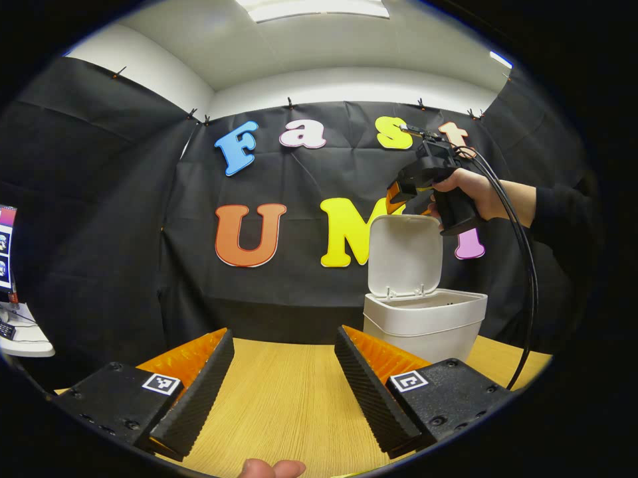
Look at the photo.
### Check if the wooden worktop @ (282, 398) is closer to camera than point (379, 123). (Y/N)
Y

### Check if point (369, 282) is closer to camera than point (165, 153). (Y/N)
Y

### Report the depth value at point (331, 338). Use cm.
around 70.1 centimeters

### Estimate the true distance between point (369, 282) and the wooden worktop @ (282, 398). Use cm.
around 35.5 centimeters

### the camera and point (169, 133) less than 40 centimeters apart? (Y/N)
N

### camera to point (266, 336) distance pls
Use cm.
around 69.9 centimeters

